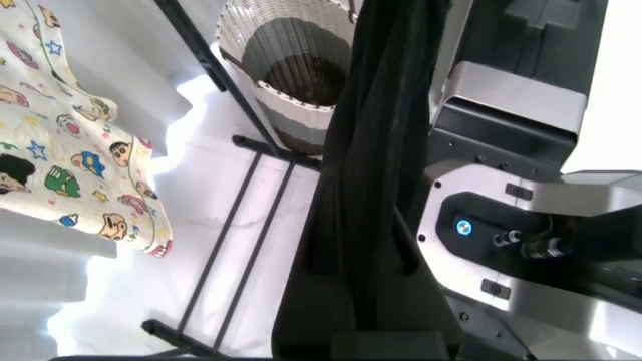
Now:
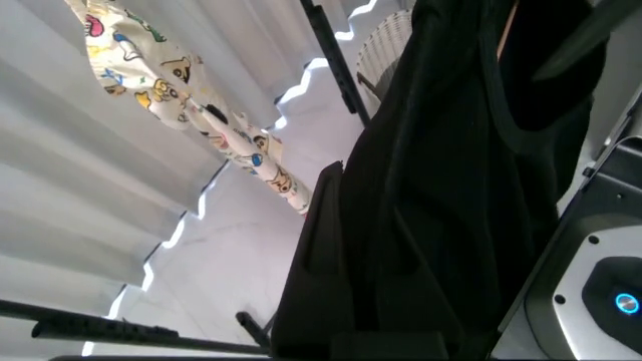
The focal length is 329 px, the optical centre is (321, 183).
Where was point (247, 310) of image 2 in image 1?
[155, 317]
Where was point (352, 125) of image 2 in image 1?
[226, 101]
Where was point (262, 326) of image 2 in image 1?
[175, 328]
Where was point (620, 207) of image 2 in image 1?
[452, 153]
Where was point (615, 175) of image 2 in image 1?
[446, 128]
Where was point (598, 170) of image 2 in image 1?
[435, 126]
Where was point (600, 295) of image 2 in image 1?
[447, 226]
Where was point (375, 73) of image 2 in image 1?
[238, 47]
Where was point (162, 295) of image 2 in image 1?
[40, 334]
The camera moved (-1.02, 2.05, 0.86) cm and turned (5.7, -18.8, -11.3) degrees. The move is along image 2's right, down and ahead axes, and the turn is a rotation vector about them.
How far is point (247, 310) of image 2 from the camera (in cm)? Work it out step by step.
In image 1: (155, 317)
Lens distortion: small
With the camera's turn undone = (155, 317) rotated by (-5.7, 18.8, 11.3) degrees = (247, 316)
Disparity in y = 316 - 310 = 6 px, too small to triangulate
Depth by eye ≈ 115.0 cm
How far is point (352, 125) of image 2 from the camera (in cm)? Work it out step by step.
In image 1: (226, 101)
Lens distortion: small
With the camera's turn undone = (226, 101) rotated by (-5.7, 18.8, 11.3) degrees = (350, 131)
Disparity in y = 131 - 125 = 6 px, too small to triangulate
Depth by eye ≈ 140.5 cm
